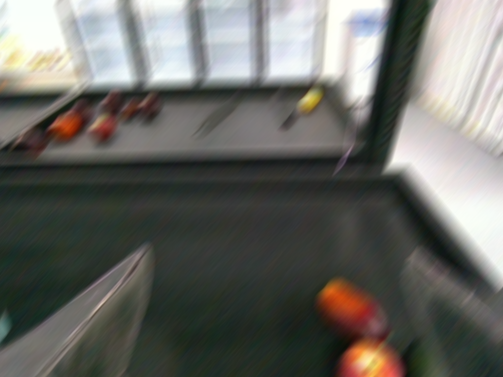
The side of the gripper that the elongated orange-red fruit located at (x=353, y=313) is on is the right.
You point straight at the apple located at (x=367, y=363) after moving 140 mm to the right and 319 mm down.
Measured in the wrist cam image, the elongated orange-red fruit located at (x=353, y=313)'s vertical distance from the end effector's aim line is 326 mm down.
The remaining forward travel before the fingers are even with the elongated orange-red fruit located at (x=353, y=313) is 241 mm.
